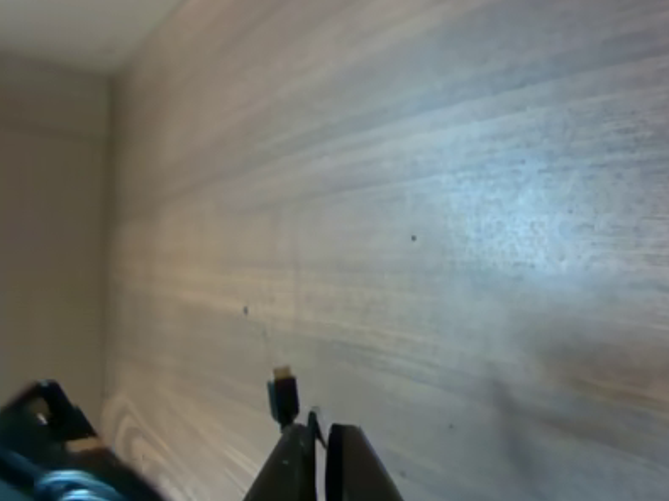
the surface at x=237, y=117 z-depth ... 22.1 in
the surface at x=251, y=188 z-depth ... 20.9 in
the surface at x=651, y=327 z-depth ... 9.1 in
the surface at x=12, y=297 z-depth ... 36.1 in
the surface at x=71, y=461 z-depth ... 8.4 in
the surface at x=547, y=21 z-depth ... 10.8 in
